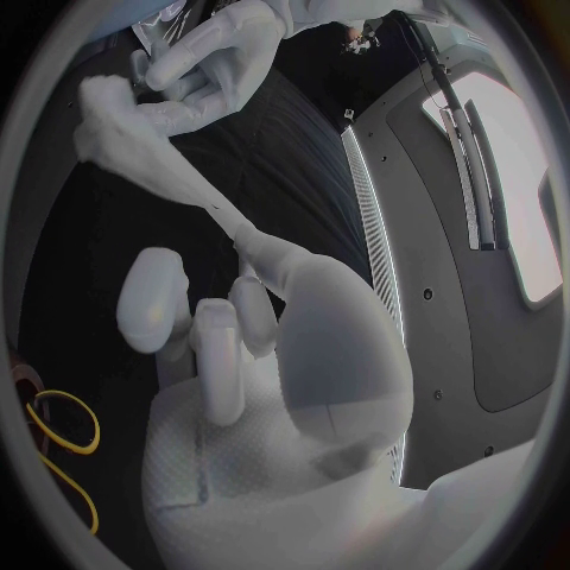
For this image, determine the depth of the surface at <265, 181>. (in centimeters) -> 76.4 centimeters
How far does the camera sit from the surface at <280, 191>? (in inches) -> 32.5 inches
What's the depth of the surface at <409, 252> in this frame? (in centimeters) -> 116.0 centimeters
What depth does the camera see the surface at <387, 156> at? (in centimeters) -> 138.9 centimeters
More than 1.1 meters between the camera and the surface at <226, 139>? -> no
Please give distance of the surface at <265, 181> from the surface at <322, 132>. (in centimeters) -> 135.9 centimeters
